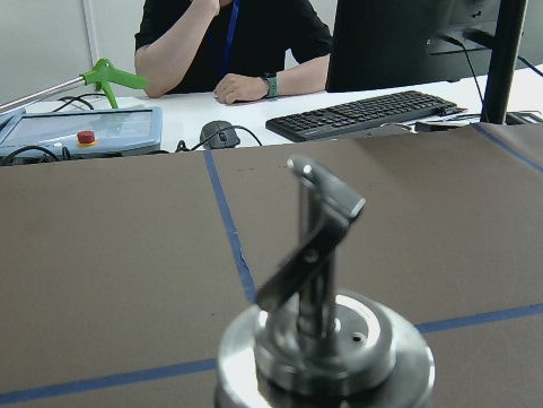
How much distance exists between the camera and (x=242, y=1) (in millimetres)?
1343

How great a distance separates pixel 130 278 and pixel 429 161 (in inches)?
16.46

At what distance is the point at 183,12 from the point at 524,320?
1170 millimetres

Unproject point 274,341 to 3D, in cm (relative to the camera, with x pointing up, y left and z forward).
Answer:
(-3.1, -0.1, 11.8)

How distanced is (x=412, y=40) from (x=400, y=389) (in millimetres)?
815

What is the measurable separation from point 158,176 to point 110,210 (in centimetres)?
9.6

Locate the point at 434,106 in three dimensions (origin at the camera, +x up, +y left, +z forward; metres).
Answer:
(0.219, -0.368, 1.189)

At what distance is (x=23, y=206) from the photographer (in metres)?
0.56

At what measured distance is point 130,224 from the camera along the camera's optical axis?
1.713 ft

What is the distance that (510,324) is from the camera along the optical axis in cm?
38.5

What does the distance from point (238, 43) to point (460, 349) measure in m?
1.15

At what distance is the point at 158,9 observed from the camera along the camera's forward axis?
133.5 cm

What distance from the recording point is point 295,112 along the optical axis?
1.21m

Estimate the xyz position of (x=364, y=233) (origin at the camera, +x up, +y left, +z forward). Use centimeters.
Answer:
(-2.9, -9.0, 50.7)

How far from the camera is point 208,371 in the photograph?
1.123ft

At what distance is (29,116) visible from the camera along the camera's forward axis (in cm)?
107.3

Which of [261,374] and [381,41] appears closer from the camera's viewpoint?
[261,374]

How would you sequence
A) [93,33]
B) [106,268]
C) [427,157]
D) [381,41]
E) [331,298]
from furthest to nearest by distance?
[93,33] → [381,41] → [427,157] → [106,268] → [331,298]

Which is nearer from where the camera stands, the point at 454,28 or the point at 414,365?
the point at 414,365

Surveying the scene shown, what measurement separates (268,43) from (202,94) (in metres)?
0.22

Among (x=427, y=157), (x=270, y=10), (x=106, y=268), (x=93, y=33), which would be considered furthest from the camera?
(x=93, y=33)

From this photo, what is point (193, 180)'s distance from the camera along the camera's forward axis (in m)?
0.62

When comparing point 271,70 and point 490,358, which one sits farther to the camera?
point 271,70
